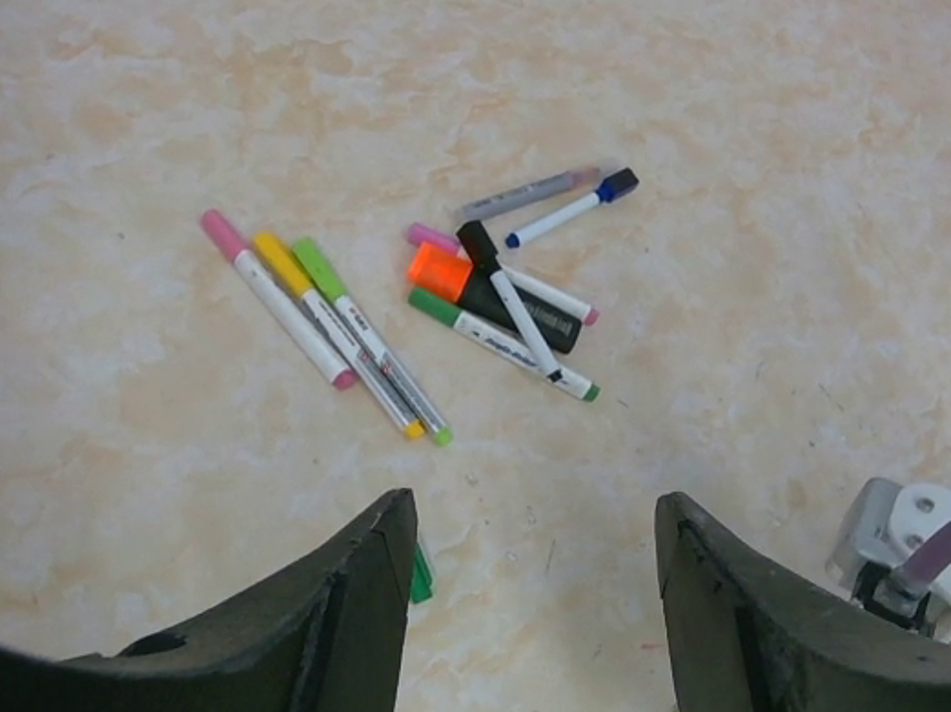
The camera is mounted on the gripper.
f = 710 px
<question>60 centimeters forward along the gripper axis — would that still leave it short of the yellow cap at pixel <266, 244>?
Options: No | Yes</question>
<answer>No</answer>
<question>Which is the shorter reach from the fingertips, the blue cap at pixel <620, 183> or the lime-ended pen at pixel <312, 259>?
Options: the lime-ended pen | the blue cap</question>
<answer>the lime-ended pen</answer>
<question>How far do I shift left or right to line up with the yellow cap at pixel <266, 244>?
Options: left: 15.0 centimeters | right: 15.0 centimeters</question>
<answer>left: 15.0 centimeters</answer>
